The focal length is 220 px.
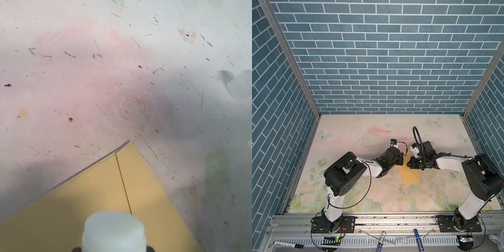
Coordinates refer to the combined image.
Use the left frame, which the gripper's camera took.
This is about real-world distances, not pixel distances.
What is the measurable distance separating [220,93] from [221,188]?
11.0cm

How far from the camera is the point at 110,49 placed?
213mm

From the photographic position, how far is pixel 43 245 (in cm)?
11.7

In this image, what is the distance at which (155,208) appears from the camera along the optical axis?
0.511 feet

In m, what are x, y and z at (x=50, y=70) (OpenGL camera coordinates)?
(-0.061, 0.041, -0.172)

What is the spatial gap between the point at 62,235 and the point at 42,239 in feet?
0.04

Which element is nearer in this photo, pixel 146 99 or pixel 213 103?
pixel 146 99

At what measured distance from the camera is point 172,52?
0.836 ft

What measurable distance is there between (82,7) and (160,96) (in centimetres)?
11.8

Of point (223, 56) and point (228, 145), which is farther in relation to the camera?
point (223, 56)

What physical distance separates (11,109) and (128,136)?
0.09 meters

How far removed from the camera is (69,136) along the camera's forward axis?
154mm

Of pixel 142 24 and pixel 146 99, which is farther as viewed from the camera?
pixel 142 24

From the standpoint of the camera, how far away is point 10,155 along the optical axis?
13.1cm

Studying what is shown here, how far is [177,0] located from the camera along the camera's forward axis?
0.32 metres

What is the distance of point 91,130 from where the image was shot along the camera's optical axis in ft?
0.54

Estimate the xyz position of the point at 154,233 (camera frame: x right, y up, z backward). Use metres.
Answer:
(0.019, -0.068, -0.147)
